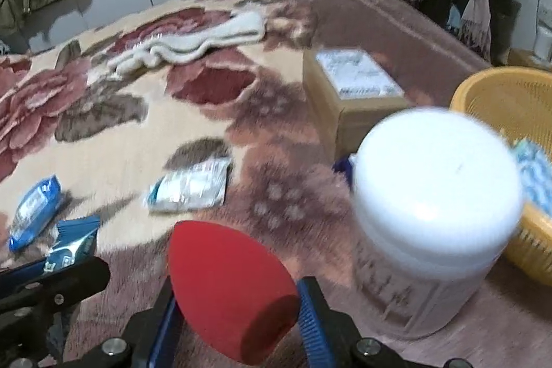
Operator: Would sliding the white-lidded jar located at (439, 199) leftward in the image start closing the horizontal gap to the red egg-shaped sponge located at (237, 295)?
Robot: yes
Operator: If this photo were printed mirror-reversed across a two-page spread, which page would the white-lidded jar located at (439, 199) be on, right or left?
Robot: left
